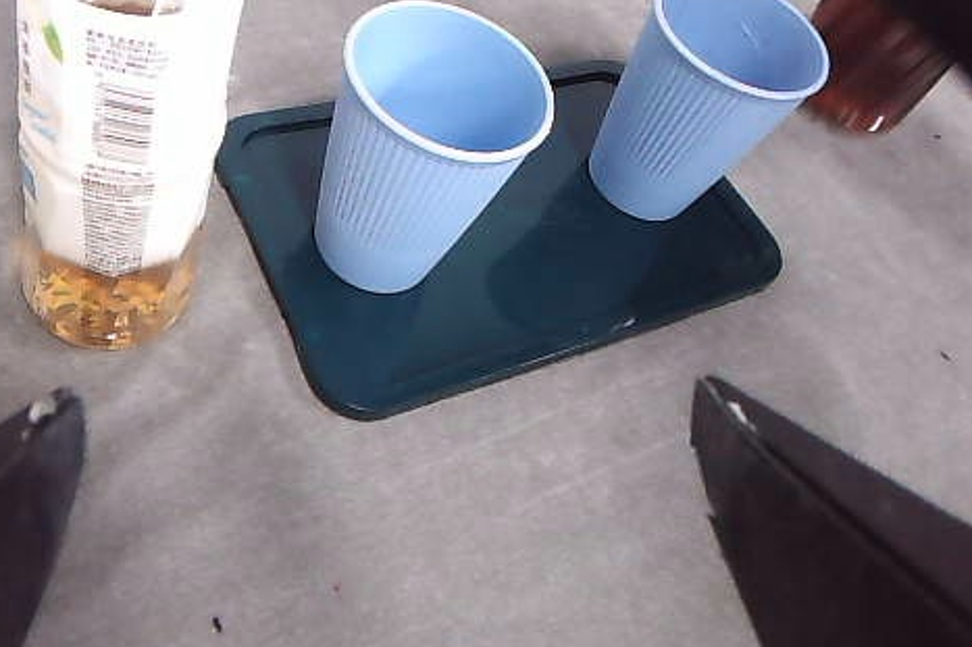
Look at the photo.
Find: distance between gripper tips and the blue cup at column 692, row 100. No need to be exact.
33 cm
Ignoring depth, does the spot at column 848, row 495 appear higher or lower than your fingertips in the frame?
lower
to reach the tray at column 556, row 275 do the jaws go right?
yes
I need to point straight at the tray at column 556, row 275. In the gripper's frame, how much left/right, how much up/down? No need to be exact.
8 cm to the right; 13 cm down
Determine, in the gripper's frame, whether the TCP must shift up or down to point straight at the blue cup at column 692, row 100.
down
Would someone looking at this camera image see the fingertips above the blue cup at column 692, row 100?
no
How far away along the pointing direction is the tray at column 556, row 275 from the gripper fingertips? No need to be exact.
30 cm
